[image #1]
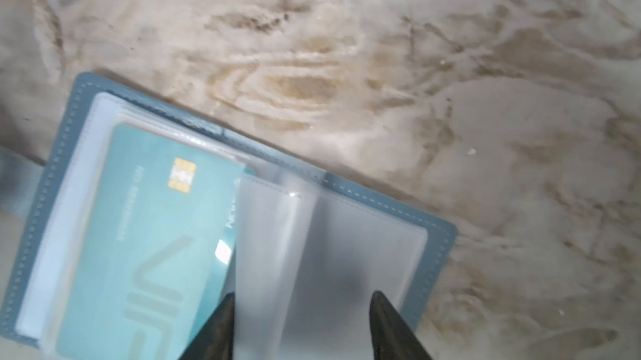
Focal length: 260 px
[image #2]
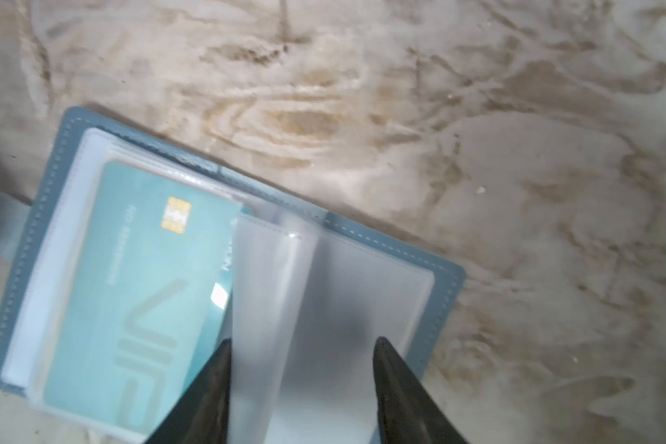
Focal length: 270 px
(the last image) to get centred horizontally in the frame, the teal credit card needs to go right.
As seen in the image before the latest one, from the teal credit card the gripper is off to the right.
